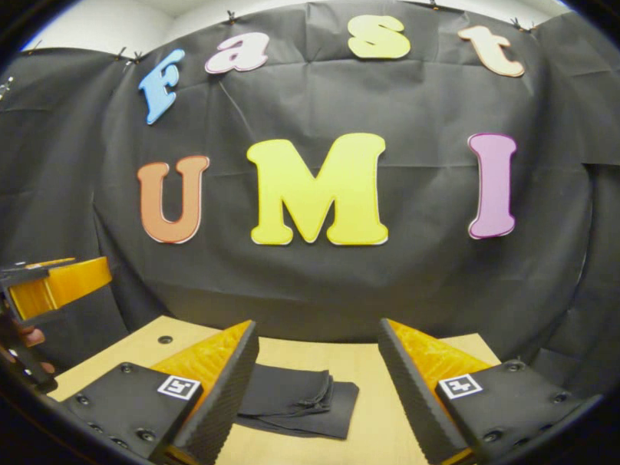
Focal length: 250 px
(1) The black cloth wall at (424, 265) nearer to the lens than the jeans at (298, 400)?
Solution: no
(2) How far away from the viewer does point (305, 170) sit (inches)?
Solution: Around 22 in.
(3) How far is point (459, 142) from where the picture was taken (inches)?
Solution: About 18 in.
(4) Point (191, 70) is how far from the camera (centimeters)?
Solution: 61 cm from the camera.
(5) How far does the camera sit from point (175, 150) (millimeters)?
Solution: It's roughly 650 mm from the lens.
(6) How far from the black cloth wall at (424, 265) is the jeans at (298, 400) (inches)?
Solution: About 17 in, straight-line.
